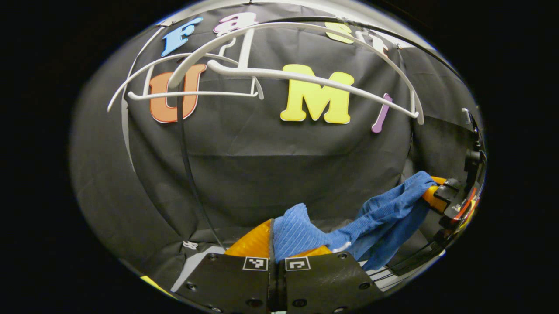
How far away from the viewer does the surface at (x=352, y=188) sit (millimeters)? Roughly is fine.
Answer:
729 mm.
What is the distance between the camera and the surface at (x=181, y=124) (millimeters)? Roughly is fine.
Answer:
292 mm.
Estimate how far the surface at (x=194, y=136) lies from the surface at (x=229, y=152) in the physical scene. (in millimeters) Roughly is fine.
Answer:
170 mm.
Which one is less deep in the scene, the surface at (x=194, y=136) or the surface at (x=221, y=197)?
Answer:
The surface at (x=194, y=136).
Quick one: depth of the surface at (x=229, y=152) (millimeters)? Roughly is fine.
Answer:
558 mm.
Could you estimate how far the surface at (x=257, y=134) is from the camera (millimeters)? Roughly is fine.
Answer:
550 mm.
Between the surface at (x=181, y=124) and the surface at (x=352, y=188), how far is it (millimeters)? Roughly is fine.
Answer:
871 mm.
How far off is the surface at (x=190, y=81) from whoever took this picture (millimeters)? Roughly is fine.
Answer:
387 mm.
